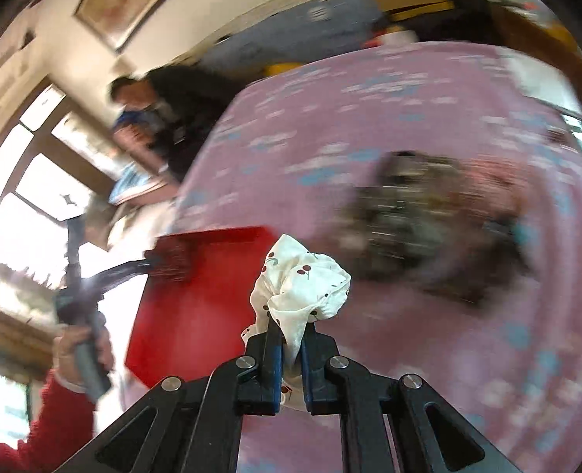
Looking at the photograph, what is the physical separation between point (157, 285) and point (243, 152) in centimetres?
27.8

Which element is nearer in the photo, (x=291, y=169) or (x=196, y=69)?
(x=291, y=169)

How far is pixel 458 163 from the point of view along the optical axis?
0.633 ft

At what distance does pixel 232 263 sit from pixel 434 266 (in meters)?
0.228

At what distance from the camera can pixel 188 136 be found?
1282mm

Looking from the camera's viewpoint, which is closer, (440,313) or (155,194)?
(440,313)

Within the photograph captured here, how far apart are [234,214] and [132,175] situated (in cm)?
267.1

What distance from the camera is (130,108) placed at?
937 millimetres

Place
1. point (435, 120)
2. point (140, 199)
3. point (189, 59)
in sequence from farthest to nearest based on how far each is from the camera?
point (140, 199) > point (189, 59) > point (435, 120)

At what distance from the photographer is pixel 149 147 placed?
1.181m

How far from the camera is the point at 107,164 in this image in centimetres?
270.0

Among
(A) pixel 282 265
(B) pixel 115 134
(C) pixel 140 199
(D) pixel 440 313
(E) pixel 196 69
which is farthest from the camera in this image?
(C) pixel 140 199

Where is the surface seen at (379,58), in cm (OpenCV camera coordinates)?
(19.6, -39.6, 39.4)

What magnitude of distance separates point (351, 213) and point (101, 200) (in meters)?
3.745

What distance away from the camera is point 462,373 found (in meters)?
0.130

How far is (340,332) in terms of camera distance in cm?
19.8

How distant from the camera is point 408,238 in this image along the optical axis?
0.172 m

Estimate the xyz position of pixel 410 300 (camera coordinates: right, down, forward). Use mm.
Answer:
(103, 54, 182)

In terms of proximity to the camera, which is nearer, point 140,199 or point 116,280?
point 116,280

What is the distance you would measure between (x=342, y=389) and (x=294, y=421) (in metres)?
0.160

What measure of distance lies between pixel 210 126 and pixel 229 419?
1439 mm

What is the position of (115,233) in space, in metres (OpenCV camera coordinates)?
(-1.876, -0.060, 2.063)

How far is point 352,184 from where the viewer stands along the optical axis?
0.889 ft
